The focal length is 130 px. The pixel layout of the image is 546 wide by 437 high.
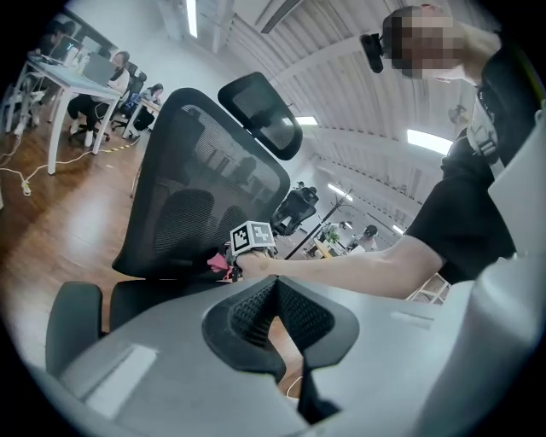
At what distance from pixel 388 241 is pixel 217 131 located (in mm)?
5234

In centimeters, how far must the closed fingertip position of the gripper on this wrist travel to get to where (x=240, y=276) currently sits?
22.8

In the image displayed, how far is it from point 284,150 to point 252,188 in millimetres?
193

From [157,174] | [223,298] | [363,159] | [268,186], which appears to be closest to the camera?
[223,298]

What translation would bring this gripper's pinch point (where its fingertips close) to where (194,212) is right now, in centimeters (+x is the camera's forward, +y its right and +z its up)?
(19.8, -21.4, 6.2)

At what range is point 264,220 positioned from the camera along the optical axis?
0.504m

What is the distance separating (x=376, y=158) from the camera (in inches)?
87.48

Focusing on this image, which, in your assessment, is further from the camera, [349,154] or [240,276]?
[349,154]

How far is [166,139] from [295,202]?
5.701 feet

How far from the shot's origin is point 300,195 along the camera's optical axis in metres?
1.801

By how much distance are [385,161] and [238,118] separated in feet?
10.172

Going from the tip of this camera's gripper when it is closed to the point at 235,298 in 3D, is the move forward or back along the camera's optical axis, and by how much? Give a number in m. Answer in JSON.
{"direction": "back", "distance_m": 0.037}

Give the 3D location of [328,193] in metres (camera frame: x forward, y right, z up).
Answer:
(4.520, 2.003, 0.819)

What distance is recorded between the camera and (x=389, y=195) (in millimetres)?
2535

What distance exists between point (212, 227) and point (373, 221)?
510.4cm

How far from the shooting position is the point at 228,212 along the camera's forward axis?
1.264ft

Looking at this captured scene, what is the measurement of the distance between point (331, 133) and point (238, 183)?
3.212m

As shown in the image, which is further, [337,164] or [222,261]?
[337,164]

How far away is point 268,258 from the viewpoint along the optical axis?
0.265 m

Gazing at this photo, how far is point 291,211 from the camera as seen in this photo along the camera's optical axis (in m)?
1.884

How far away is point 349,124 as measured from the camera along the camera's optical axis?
6.739 ft

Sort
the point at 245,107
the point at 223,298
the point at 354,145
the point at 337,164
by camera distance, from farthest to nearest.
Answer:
the point at 337,164
the point at 354,145
the point at 245,107
the point at 223,298

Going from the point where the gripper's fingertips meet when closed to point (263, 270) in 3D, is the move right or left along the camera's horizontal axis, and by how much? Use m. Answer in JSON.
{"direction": "left", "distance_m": 0.029}

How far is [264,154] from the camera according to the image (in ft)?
1.389

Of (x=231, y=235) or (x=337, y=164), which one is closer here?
(x=231, y=235)

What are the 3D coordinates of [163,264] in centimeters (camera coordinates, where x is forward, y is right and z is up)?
(27.2, -29.5, -13.1)

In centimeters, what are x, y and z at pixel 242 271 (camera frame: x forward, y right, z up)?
(28.3, -7.2, -13.2)
